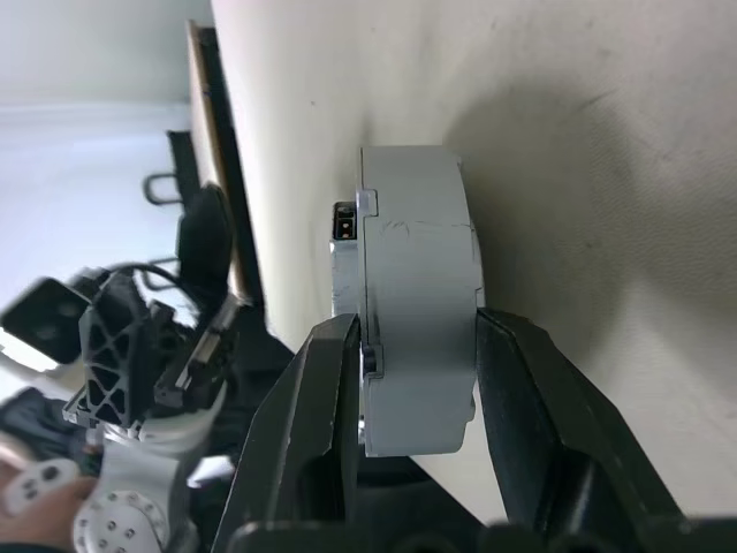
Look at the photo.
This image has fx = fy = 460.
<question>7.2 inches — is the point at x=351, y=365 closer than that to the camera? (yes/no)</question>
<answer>yes</answer>
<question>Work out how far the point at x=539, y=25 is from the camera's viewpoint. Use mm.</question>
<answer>101</answer>
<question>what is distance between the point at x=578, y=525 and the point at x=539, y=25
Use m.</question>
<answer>0.100</answer>
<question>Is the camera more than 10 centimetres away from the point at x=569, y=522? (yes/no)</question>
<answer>no</answer>
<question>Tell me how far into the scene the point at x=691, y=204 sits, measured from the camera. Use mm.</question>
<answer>79</answer>
